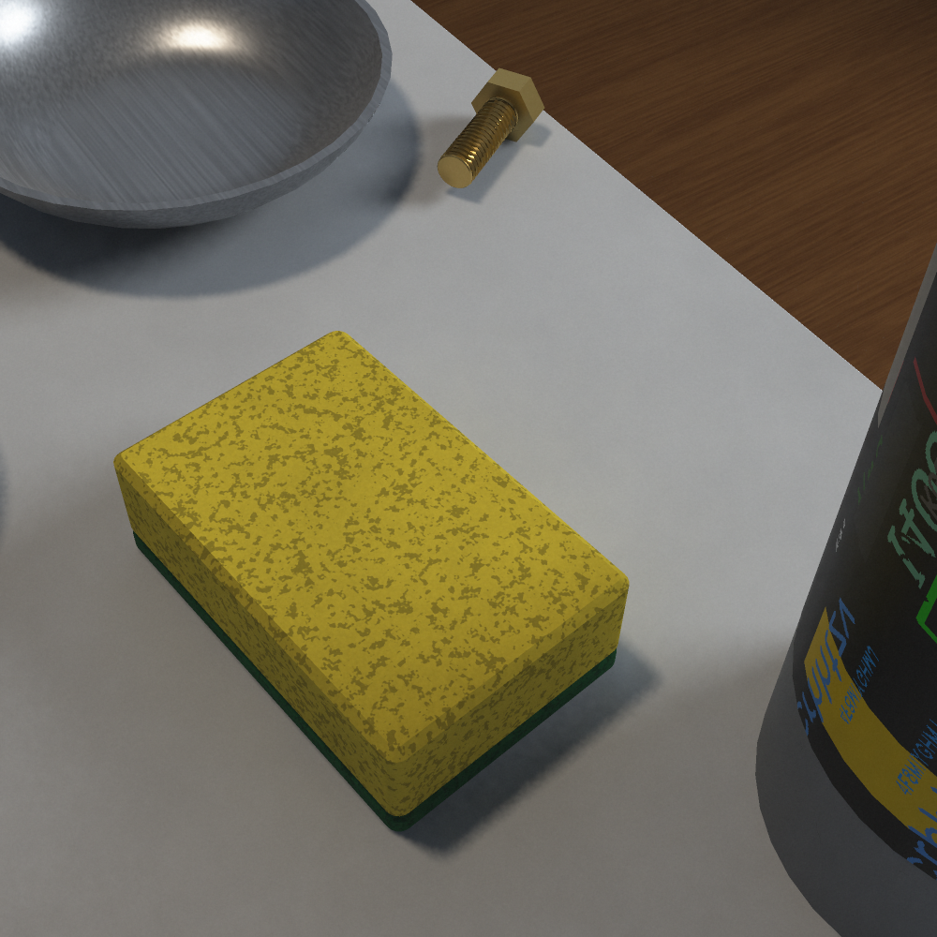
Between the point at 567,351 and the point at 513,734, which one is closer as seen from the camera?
the point at 513,734

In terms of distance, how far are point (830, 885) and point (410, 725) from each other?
0.283 feet

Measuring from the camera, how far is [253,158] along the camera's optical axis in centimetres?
41.7

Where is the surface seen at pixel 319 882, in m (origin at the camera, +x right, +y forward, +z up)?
(-0.030, 0.274, -0.083)

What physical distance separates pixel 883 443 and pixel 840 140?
1.48 m

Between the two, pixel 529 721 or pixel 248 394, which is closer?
pixel 529 721

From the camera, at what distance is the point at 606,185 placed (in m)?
0.42

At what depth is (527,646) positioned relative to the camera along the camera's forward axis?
0.27 metres

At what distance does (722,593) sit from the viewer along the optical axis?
32.1 centimetres

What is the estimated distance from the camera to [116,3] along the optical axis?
447 mm

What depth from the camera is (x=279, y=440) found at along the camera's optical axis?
306 millimetres

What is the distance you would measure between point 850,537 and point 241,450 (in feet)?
0.46

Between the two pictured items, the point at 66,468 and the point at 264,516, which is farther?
the point at 66,468

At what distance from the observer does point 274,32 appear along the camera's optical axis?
0.45 meters

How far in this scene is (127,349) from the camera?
1.211 feet

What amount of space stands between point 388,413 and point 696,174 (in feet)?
4.27

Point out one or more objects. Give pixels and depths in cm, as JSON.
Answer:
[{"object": "bowl", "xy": [180, 103], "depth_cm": 43.4}]

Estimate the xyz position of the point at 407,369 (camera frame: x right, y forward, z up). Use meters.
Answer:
(-0.016, 0.366, 0.027)
